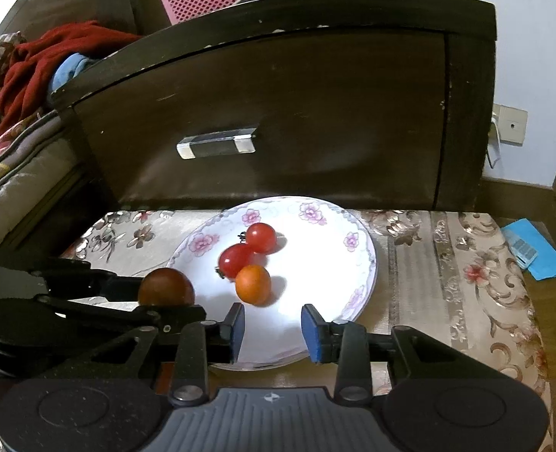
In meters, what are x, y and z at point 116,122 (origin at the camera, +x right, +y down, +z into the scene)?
(-0.206, -0.136, 0.305)

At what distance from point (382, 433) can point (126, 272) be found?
32.6cm

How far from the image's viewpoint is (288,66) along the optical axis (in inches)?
8.72

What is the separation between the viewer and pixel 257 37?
209mm

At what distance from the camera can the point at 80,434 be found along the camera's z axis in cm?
3.3

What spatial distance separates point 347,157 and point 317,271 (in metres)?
0.114

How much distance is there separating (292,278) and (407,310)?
0.101 metres

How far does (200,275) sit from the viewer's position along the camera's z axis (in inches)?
10.09

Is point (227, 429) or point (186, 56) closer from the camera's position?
point (227, 429)

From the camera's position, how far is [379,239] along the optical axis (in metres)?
0.259

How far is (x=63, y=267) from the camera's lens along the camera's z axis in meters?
0.154

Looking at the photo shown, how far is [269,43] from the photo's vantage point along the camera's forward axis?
0.210m

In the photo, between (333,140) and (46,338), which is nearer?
(46,338)

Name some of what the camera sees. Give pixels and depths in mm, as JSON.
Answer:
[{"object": "floral-clothed table", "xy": [463, 278], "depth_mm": 203}, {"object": "flowered white plate", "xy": [360, 278], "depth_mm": 201}]

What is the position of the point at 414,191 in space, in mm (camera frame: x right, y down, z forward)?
(140, -36, 265)

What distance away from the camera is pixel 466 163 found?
0.225 m

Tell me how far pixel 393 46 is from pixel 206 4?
358 millimetres
